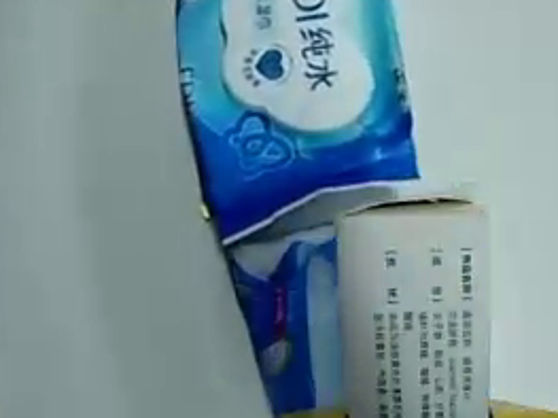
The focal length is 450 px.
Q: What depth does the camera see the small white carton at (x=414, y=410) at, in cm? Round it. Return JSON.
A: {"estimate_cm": 8}
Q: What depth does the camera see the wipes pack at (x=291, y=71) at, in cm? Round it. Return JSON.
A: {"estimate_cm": 21}
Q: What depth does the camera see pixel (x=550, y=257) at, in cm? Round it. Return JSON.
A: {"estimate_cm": 22}
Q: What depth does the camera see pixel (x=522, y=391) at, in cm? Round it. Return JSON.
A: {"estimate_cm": 21}
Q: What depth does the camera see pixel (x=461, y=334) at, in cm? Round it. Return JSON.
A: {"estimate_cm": 8}
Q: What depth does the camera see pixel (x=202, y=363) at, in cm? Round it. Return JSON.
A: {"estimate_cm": 24}
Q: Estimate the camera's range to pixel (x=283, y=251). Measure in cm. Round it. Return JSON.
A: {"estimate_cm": 20}
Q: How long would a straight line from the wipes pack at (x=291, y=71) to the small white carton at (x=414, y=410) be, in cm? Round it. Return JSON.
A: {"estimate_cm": 17}
